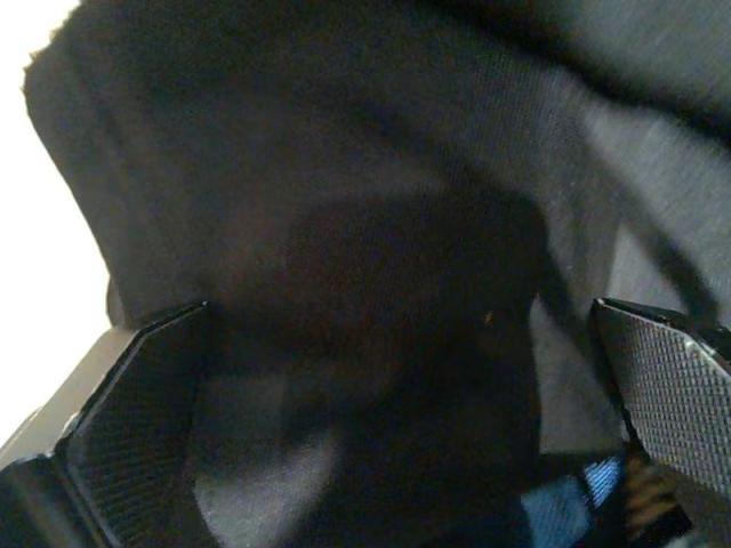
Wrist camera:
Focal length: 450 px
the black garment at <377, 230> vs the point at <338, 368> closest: The point at <338, 368>.
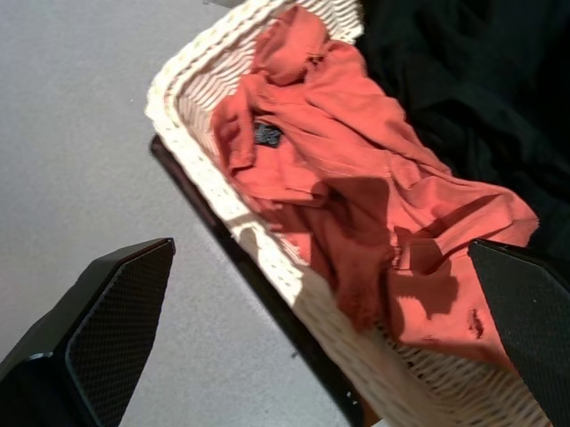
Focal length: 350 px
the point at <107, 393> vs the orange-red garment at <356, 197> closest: The point at <107, 393>.
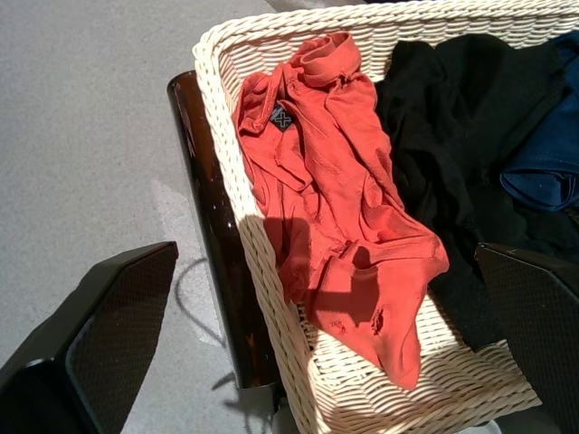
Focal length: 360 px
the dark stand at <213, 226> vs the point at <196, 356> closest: The dark stand at <213, 226>.
